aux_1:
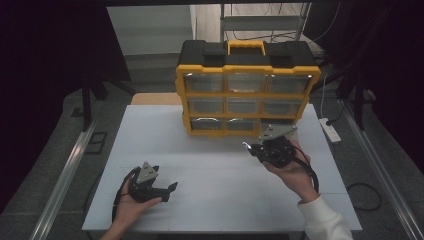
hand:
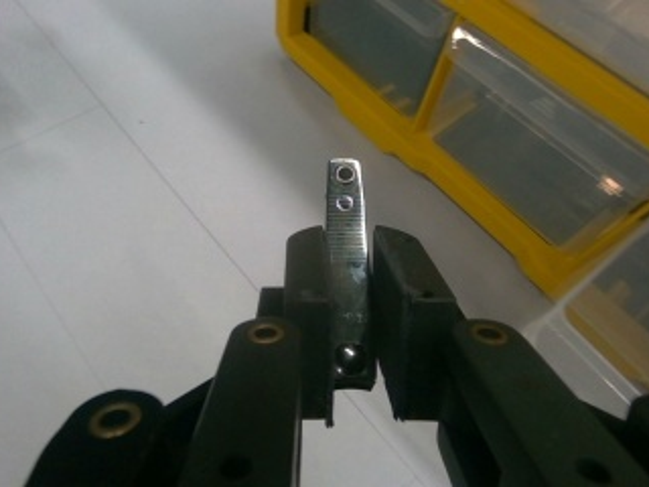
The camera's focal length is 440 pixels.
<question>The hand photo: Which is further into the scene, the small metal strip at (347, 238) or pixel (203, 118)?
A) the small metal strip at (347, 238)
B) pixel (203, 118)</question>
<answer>B)</answer>
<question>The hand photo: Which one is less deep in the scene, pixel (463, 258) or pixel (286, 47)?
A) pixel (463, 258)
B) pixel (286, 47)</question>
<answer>A)</answer>
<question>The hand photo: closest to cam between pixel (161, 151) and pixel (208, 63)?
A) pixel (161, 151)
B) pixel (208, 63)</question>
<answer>A)</answer>
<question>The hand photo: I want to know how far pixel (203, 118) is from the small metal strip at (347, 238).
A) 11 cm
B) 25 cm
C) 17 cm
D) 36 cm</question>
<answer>B)</answer>
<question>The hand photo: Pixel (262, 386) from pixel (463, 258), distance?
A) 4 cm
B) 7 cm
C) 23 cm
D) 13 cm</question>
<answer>C)</answer>
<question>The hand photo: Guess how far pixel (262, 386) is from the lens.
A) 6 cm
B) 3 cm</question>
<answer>A)</answer>
